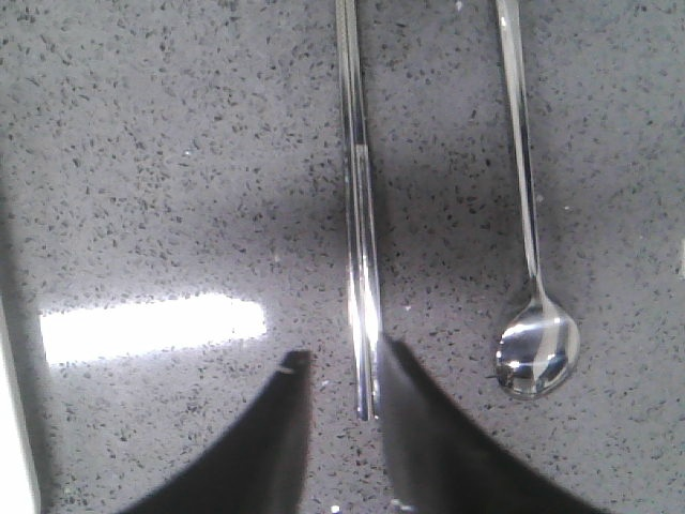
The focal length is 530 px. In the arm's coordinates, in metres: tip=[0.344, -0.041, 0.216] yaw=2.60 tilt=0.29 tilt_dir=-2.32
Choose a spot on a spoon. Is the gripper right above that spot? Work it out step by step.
Spoon: pixel (536, 356)
Where the gripper would land: (334, 302)
Gap right in the image ≈ 0.087 m
Gap up in the image ≈ -0.026 m
Image right, in the arm's axes = (cos(yaw), sin(yaw)) = (cos(2.60), sin(2.60)) = (-0.857, 0.516)
Image up, in the arm's axes = (-sin(yaw), cos(yaw)) = (-0.516, -0.857)
Move = gap right × image right + gap up × image up = 0.087 × (-0.857, 0.516) + (-0.026) × (-0.516, -0.857) = (-0.061, 0.067) m
Target = tip + move = (0.344, -0.041) + (-0.061, 0.067) = (0.283, 0.026) m
Length of the move = √((-0.061)² + 0.067²) = 0.091 m
Lined up (within 0.02 m)? 0.091 ≥ 0.02, so no
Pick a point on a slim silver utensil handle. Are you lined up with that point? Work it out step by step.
Slim silver utensil handle: pixel (362, 273)
Where the gripper would land: (334, 302)
Gap right in the image ≈ 0.012 m
Gap up in the image ≈ 0.013 m
Image right, in the arm's axes = (cos(yaw), sin(yaw)) = (cos(2.60), sin(2.60)) = (-0.857, 0.516)
Image up, in the arm's axes = (-sin(yaw), cos(yaw)) = (-0.516, -0.857)
Move = gap right × image right + gap up × image up = 0.012 × (-0.857, 0.516) + 0.013 × (-0.516, -0.857) = (-0.017, -0.005) m
Target = tip + move = (0.344, -0.041) + (-0.017, -0.005) = (0.327, -0.046) m
Length of the move = √((-0.017)² + (-0.005)²) = 0.018 m
Lined up (within 0.02 m)? 0.018 < 0.02, so yes
